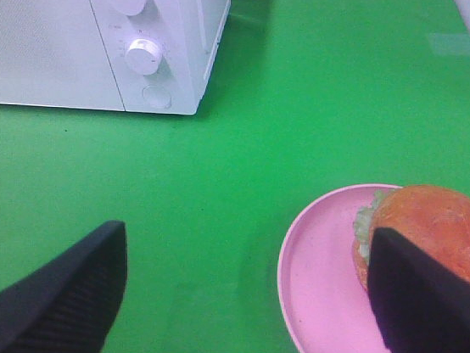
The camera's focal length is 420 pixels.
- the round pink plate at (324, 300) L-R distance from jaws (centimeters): right: 6.9
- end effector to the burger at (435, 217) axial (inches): 6.6
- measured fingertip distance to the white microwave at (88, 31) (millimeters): 411
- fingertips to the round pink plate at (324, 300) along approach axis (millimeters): 206
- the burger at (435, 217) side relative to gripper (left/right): right
